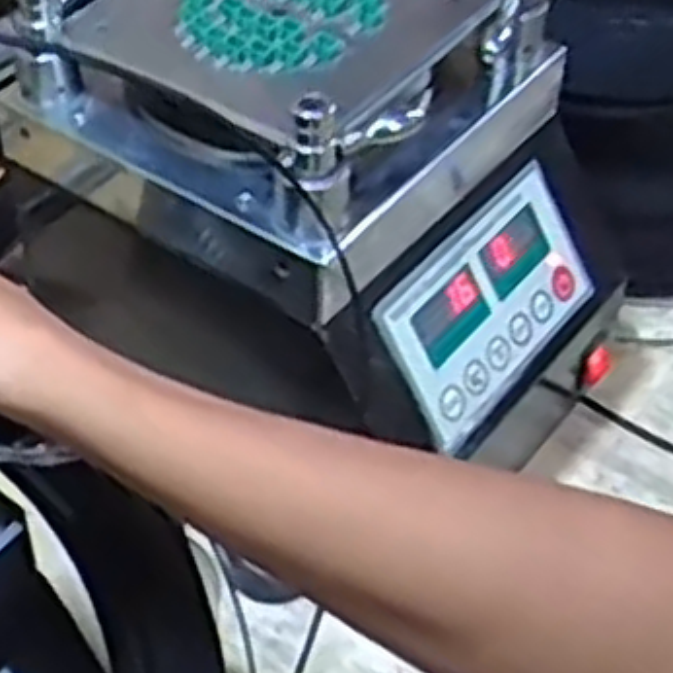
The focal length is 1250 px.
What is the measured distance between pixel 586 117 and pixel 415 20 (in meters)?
0.196

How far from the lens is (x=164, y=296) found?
2.748ft

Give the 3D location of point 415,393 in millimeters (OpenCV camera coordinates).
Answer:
(38, 28, 631)

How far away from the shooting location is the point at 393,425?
2.074 feet

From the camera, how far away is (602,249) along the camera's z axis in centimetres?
76.8

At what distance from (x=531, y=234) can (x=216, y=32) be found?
0.208 m

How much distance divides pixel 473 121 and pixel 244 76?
12.7cm

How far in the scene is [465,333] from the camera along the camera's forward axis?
66.0cm

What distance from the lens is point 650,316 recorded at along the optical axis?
87.2cm

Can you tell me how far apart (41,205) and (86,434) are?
0.313 meters

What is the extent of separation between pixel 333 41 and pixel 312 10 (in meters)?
0.032

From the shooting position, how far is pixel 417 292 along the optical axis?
63.4 centimetres

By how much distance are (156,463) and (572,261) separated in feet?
1.265

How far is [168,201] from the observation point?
0.596 meters

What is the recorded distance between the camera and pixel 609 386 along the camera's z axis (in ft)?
2.722

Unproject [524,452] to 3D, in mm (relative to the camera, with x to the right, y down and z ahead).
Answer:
(113, 70, 787)

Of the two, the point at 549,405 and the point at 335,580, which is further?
the point at 549,405

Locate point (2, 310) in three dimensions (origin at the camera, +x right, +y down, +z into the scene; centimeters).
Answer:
(-10.9, -0.9, 40.1)

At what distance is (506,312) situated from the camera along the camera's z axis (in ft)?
2.233
